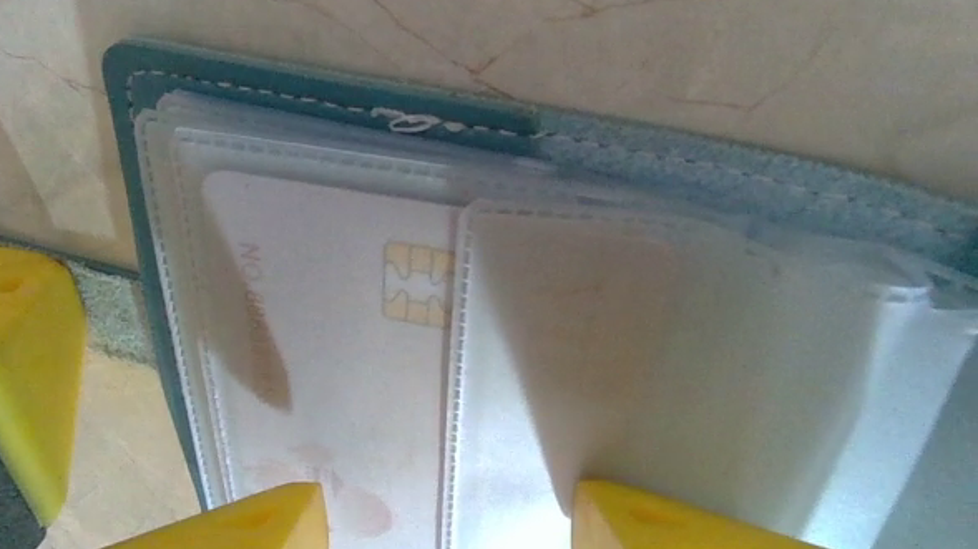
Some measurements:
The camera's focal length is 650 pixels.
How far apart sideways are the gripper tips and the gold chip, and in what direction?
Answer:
Left by 0.5 centimeters
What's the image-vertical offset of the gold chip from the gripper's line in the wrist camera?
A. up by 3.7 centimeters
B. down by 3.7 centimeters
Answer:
A
